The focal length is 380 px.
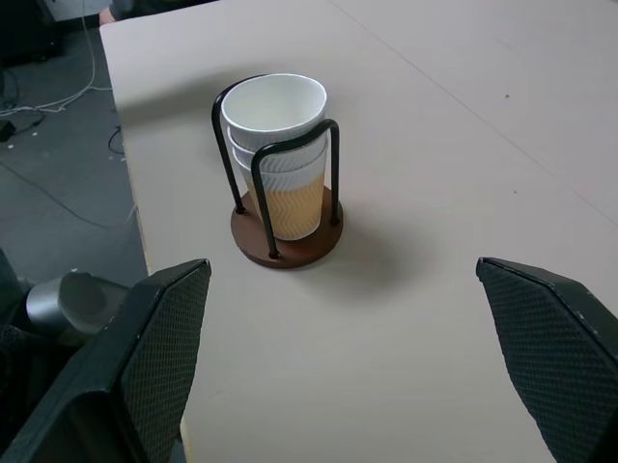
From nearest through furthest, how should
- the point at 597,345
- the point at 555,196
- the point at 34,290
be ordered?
the point at 597,345 → the point at 555,196 → the point at 34,290

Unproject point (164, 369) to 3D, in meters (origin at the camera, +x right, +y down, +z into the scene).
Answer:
(-0.026, 0.026, 0.071)

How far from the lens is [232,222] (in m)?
0.341

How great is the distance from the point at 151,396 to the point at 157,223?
0.313m

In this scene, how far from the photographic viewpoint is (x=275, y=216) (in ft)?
0.943

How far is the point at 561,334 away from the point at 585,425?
1.5cm

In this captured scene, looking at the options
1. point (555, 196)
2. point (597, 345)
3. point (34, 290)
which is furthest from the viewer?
point (34, 290)

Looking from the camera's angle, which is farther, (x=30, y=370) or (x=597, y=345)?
(x=30, y=370)

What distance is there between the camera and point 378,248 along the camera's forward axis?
0.319m

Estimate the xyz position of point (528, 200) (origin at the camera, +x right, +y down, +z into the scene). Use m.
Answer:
(0.200, -0.029, 0.340)

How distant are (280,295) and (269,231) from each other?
5.3cm

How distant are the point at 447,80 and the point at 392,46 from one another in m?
0.111

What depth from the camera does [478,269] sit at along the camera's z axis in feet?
0.346

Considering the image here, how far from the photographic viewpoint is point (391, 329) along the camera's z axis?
0.274 meters

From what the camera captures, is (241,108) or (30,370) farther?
(30,370)

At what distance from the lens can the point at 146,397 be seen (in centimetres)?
6.4

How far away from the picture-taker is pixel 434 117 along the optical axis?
42.8 cm

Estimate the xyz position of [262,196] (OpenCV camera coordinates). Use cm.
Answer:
(-2.8, -2.4, 25.6)

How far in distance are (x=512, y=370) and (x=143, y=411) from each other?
0.079m

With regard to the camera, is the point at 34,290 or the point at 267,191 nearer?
the point at 267,191

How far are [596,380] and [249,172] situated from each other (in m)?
0.223

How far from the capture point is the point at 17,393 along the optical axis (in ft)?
1.217

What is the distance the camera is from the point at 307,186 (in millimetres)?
268
